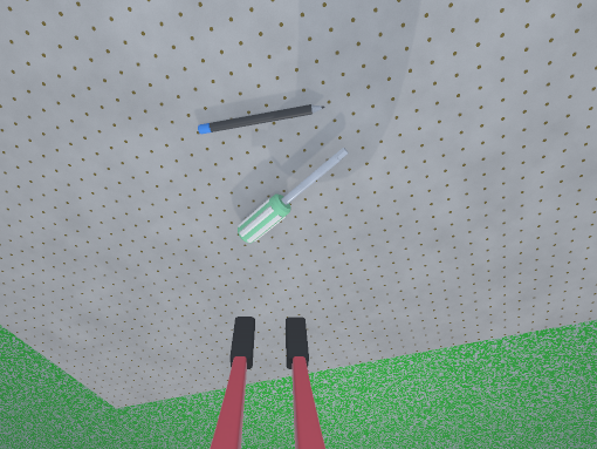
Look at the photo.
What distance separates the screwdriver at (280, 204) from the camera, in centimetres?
31.1 cm

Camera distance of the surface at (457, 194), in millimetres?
335 mm

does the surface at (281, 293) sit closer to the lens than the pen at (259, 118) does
no

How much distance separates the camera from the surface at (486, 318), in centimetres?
45.7 cm

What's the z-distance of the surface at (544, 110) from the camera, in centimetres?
28.5 cm

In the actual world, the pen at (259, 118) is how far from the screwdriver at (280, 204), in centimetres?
8.6 cm

